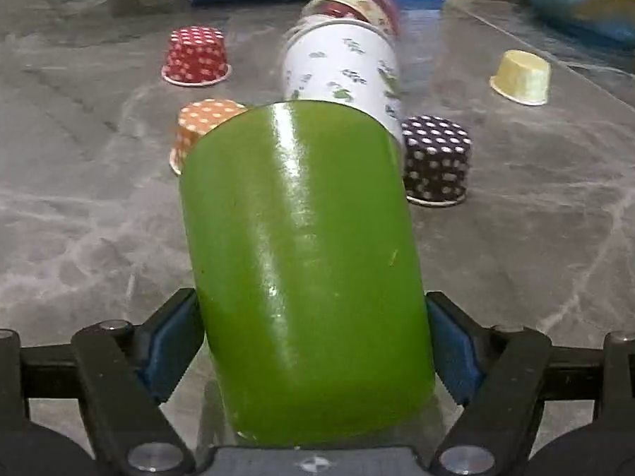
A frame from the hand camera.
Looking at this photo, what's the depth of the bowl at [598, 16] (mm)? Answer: about 477 mm
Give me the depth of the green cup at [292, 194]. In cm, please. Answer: about 11.7 cm
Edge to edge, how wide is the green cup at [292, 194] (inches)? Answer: about 2.1 in
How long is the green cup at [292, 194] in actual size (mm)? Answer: about 80 mm
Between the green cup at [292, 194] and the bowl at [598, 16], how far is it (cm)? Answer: about 50.7 cm
